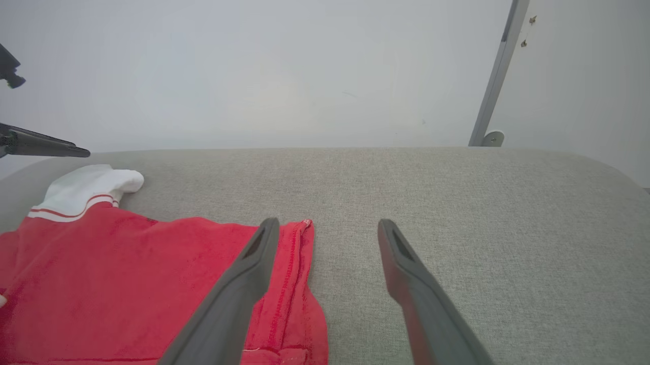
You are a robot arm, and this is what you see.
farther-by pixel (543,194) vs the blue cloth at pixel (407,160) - Not in view
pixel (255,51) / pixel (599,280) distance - 55.2 centimetres
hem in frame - Yes
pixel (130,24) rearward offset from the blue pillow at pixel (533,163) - No blue pillow visible
